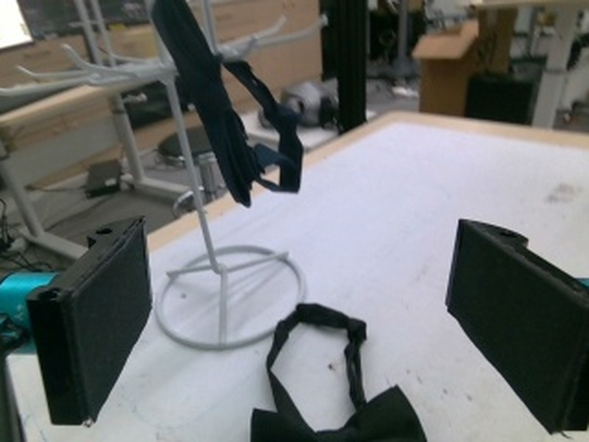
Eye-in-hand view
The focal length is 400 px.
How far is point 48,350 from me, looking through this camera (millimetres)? 60
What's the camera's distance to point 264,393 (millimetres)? 274
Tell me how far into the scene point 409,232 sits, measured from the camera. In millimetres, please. 426
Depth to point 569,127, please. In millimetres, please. 2244
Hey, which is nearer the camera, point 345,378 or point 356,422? point 356,422
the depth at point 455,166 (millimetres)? 548
